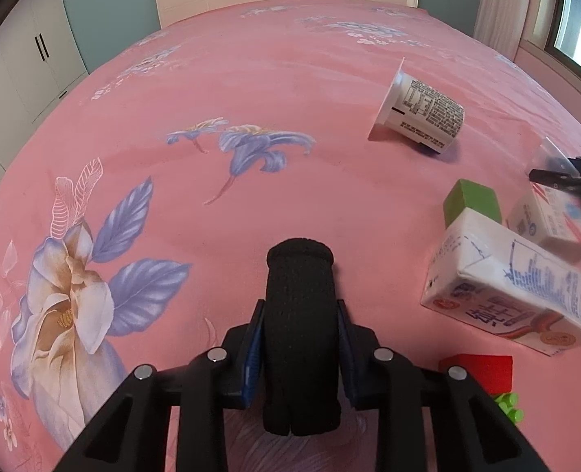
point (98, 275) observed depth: 5.3 inches
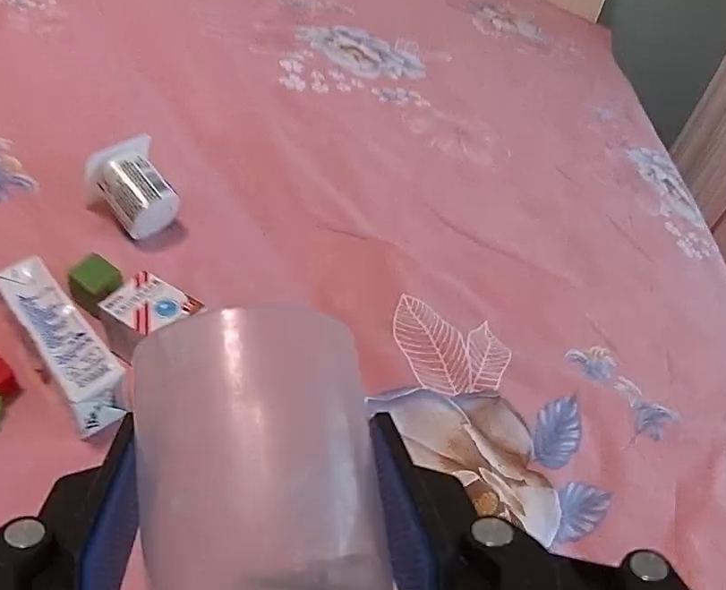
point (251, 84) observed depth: 25.5 inches
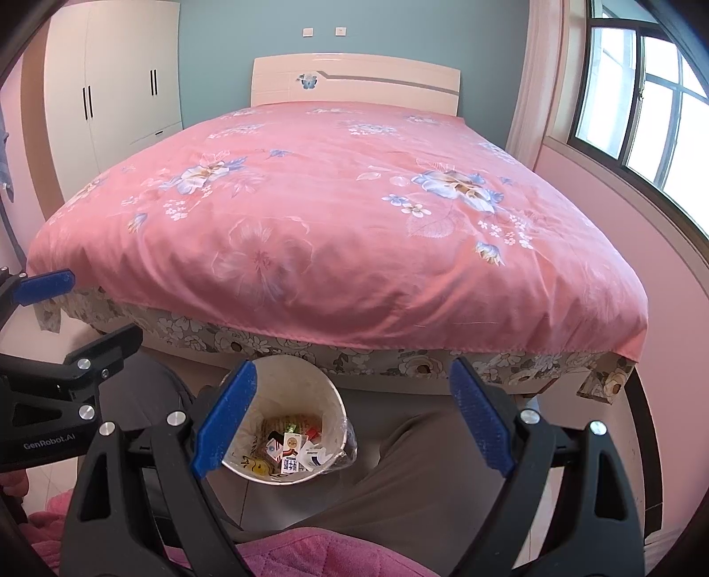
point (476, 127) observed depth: 76.7 inches
